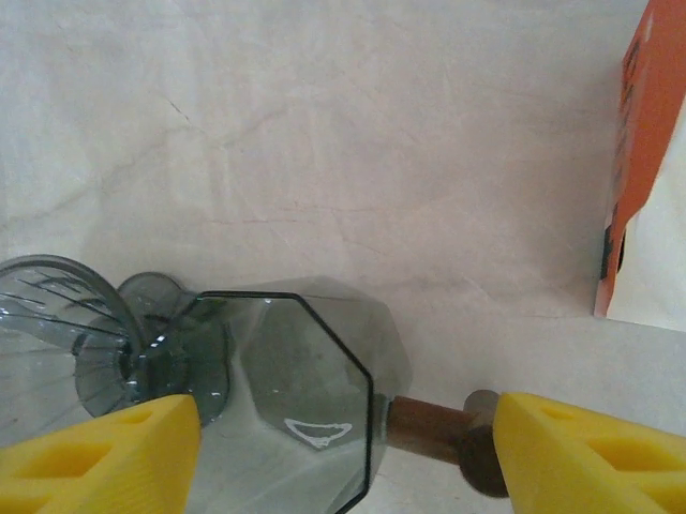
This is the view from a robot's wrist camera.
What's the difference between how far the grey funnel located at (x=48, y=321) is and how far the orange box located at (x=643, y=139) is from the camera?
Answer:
6.3 centimeters
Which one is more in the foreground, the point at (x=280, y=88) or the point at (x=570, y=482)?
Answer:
The point at (x=570, y=482)
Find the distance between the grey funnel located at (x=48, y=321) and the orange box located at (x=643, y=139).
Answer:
24.6 centimeters
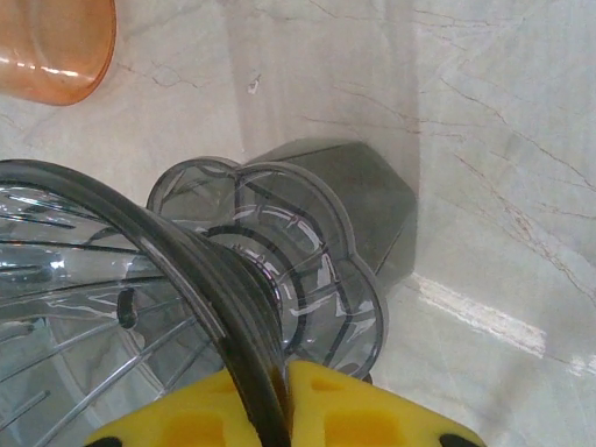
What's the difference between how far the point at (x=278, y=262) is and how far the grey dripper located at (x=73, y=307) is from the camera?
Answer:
2.1 centimeters
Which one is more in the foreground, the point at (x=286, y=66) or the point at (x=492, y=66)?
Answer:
The point at (x=492, y=66)
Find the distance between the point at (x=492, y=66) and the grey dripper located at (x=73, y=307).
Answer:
18.5 centimeters
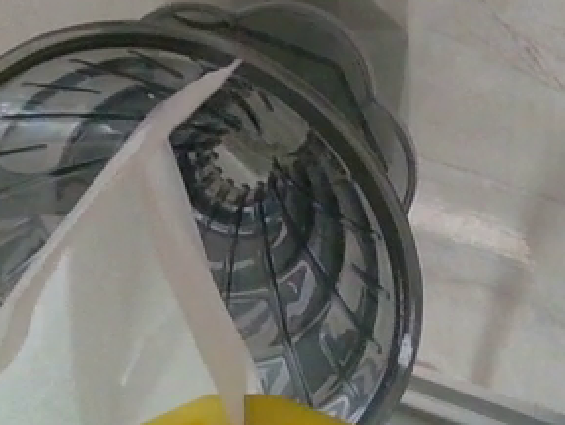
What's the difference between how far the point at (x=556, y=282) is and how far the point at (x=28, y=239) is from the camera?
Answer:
15.0 centimeters
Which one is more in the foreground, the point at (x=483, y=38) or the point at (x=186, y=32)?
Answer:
The point at (x=186, y=32)
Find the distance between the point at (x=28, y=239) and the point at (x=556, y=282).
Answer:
22.5 centimeters
